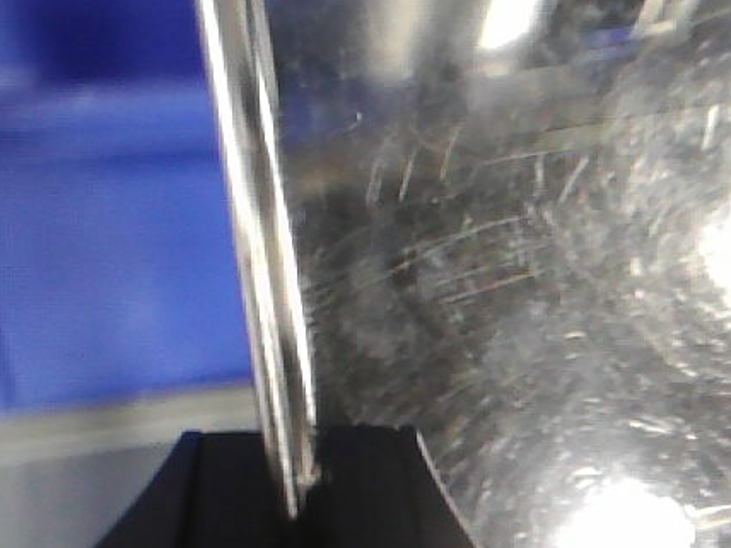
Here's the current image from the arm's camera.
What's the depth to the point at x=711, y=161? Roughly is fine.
7 inches
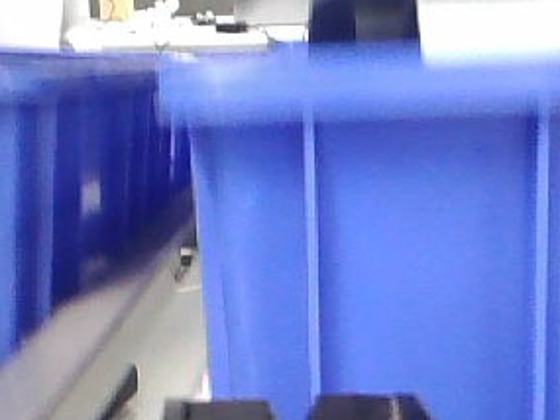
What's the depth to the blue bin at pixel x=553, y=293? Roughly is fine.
11 inches
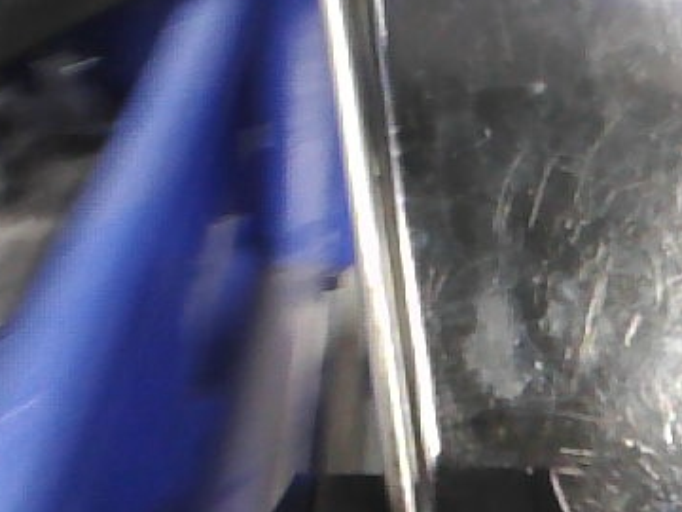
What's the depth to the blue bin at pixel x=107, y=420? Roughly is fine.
8 inches
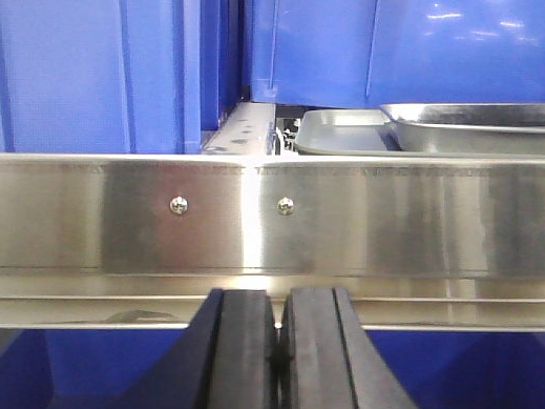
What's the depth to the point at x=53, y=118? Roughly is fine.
11 inches
